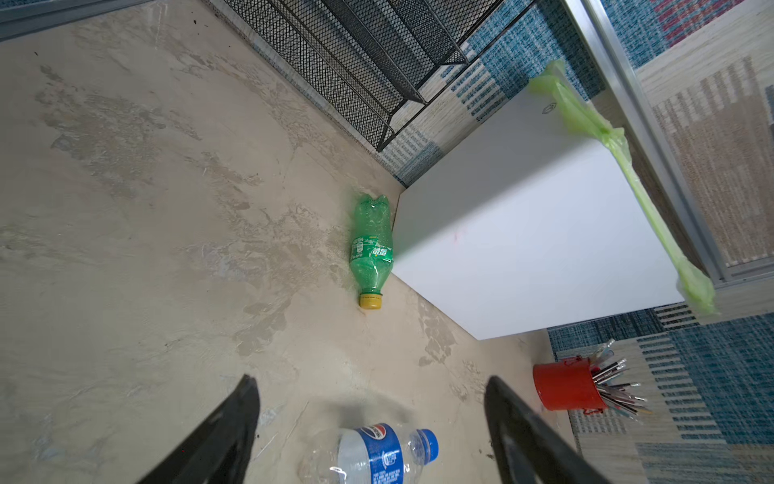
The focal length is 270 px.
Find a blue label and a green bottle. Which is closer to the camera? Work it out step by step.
Blue label: pixel (383, 444), depth ≈ 26.5 cm
Green bottle: pixel (369, 259), depth ≈ 37.6 cm
Compare the depths: 26.5 < 37.6
Closer: blue label
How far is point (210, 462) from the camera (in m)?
0.07
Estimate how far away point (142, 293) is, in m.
0.24
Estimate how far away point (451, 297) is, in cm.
45.8
